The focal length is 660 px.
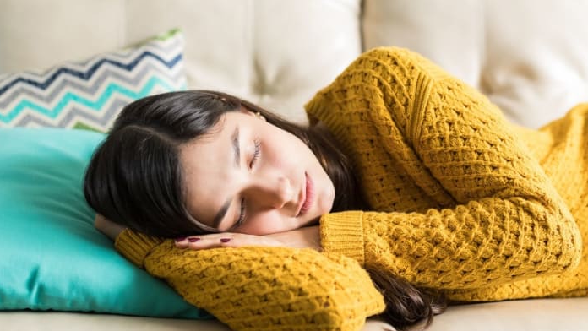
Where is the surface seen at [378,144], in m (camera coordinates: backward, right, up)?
(-1.14, 0.15, 0.04)

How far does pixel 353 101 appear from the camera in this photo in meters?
1.15

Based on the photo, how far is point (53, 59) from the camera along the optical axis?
5.12 feet

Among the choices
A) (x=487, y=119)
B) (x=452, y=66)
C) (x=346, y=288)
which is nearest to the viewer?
(x=346, y=288)

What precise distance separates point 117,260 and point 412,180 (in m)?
0.50

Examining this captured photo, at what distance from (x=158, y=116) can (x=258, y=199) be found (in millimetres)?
205

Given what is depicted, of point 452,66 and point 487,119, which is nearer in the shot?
point 487,119

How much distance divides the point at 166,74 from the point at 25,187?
0.43 m

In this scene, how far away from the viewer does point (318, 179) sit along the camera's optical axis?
107 centimetres

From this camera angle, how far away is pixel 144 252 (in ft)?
3.42

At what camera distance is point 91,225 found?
1.14 m

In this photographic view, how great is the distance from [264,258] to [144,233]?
9.5 inches

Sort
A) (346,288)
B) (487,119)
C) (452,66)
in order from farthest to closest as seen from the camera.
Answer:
(452,66) → (487,119) → (346,288)

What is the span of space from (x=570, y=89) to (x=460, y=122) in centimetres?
65

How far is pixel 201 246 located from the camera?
991mm

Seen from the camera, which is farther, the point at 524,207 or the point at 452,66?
the point at 452,66

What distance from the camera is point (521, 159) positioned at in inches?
40.1

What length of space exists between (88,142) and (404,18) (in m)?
0.77

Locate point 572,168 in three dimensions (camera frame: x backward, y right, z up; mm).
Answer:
(-1179, 515, -5)

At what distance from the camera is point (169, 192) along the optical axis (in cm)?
97

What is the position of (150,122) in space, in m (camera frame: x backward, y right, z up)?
(-1.04, -0.22, 0.07)

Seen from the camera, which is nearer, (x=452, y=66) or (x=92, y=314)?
(x=92, y=314)

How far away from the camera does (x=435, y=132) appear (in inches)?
40.8
